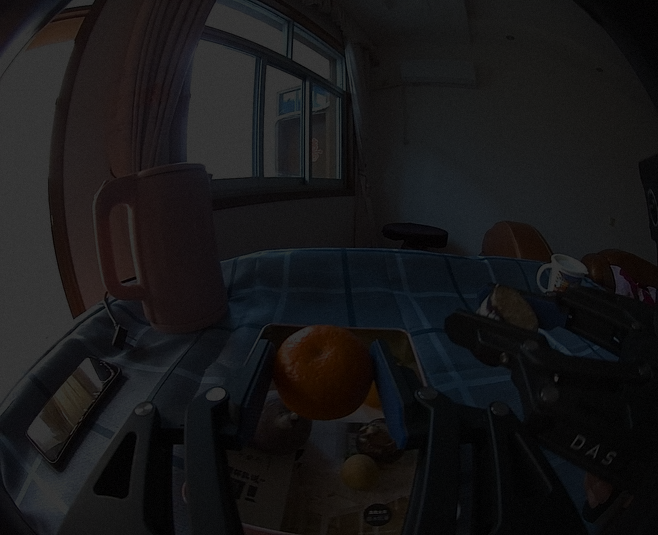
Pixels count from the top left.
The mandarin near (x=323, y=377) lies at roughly 97 mm from the camera.
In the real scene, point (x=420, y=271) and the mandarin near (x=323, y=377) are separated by 391 mm, point to point.
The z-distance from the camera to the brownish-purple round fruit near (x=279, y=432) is 140 mm.
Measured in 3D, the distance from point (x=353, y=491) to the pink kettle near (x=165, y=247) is 330 mm.
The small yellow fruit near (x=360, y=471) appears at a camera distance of 127 mm.
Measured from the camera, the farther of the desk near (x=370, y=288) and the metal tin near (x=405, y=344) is the desk.
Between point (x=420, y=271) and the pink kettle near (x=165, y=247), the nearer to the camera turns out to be the pink kettle near (x=165, y=247).
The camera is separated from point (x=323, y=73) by 1787 mm.
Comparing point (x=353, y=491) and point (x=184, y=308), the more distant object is point (x=184, y=308).
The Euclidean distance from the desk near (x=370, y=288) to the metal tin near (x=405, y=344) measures 178 mm.
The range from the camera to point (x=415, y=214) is 2425 mm.
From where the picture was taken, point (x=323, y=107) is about 1862 mm away.
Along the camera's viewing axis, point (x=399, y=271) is 440 mm out.
